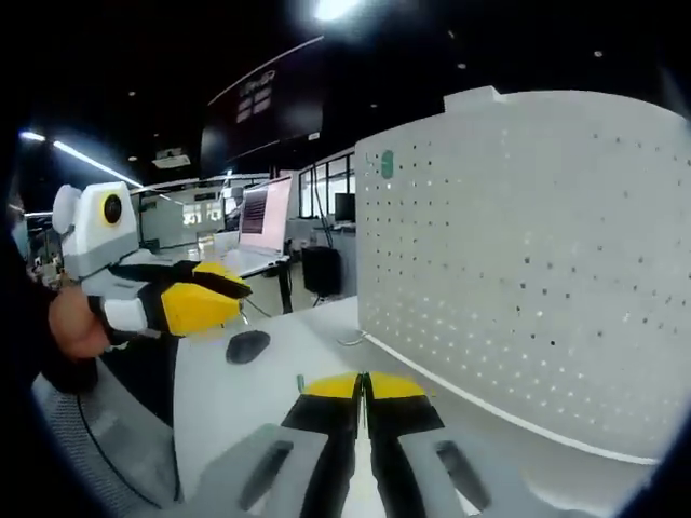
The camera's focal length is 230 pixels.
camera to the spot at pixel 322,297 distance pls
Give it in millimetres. 2645
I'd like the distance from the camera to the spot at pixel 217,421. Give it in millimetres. 206
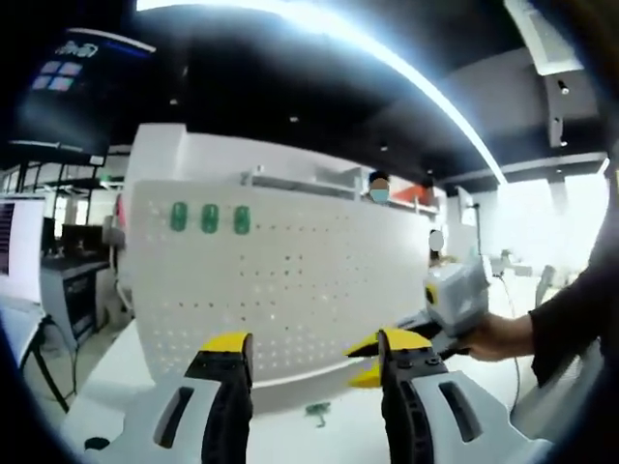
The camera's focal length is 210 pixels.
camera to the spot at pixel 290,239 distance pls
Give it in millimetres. 351
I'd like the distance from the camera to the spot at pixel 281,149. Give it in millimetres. 2823
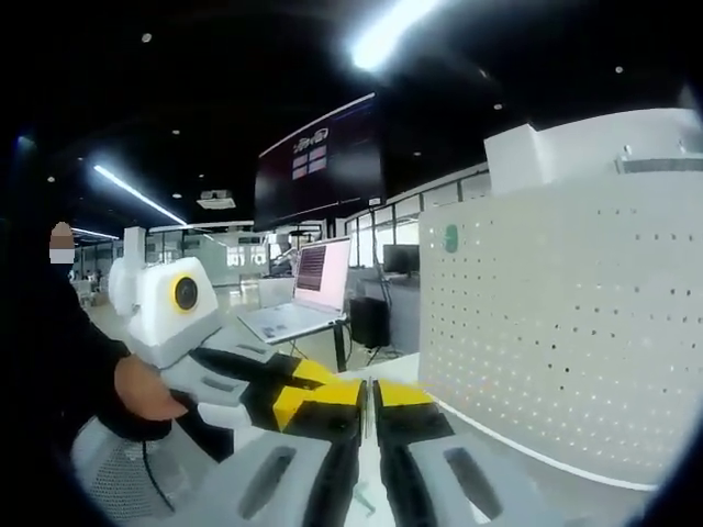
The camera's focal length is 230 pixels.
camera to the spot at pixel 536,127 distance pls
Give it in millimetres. 1863
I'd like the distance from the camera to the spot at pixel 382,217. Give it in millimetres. 5461
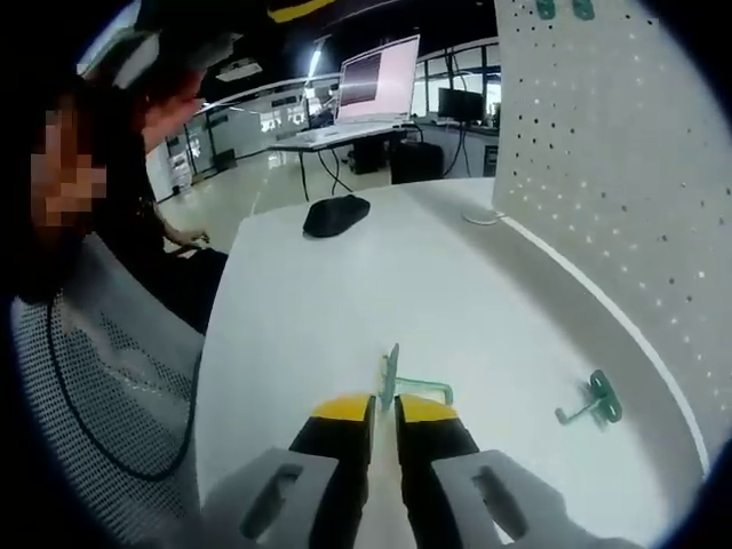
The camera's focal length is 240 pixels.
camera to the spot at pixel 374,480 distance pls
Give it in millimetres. 97
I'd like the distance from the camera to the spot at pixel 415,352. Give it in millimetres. 163
